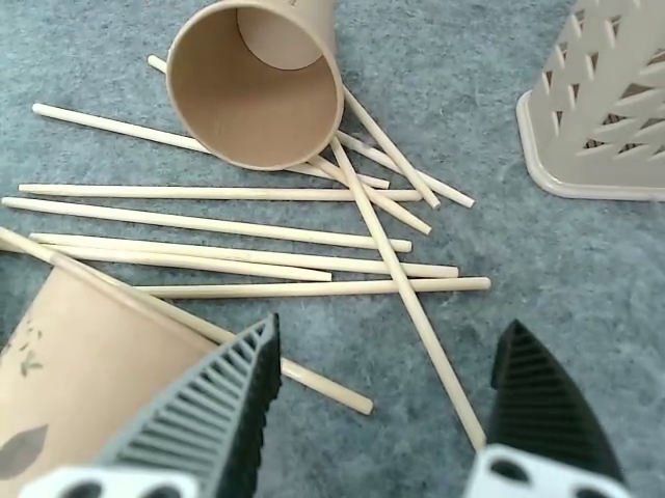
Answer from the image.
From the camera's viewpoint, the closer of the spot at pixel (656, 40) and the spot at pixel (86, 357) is the spot at pixel (86, 357).
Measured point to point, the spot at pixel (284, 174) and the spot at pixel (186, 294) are 7.6cm apart.
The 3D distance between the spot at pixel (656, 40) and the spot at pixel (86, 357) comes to 20.2cm.
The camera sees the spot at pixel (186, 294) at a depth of 19.8cm.
